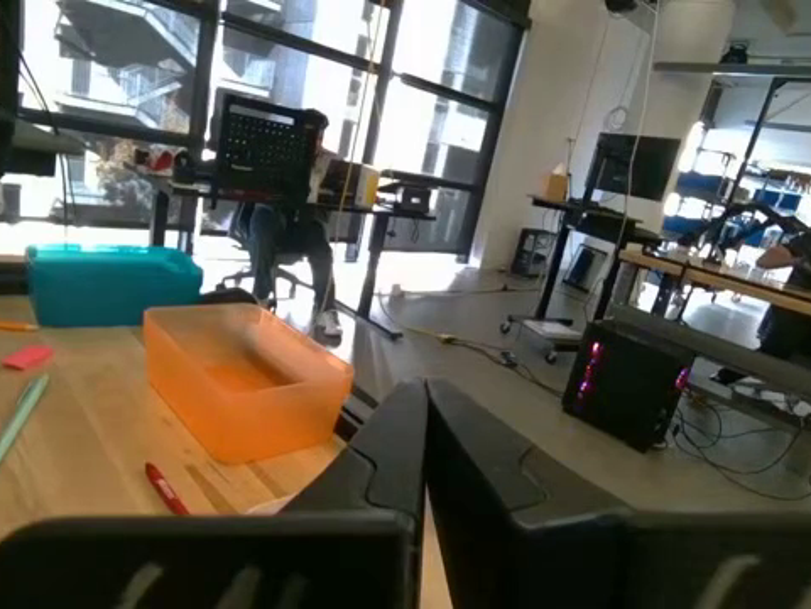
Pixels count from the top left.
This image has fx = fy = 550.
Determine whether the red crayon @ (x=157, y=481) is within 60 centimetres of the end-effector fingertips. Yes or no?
Yes.
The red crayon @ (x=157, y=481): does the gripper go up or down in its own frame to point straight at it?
Down.
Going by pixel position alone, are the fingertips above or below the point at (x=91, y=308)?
Below.
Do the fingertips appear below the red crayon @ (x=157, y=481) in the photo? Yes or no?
No.
